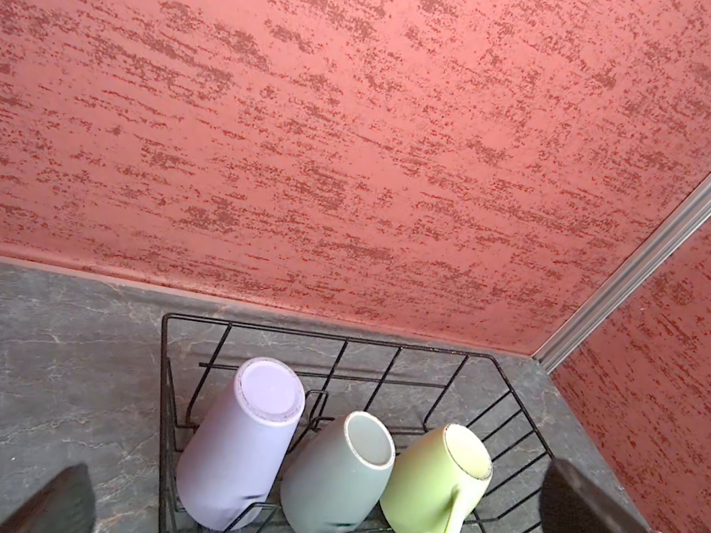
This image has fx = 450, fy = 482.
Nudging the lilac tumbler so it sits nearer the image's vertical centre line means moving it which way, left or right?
Right.

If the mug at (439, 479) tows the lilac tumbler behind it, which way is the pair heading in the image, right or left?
Right.

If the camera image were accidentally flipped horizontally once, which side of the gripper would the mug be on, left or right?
Left.

